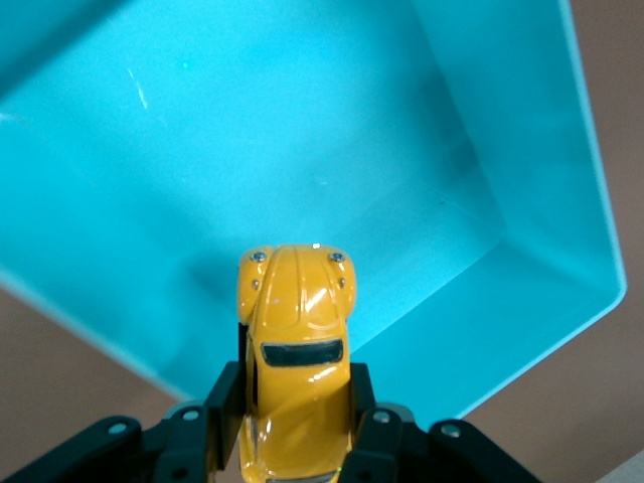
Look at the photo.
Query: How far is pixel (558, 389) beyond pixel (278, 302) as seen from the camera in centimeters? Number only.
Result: 33.3
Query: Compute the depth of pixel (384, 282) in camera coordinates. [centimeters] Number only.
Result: 32.7
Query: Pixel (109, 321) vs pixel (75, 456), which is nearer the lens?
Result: pixel (75, 456)
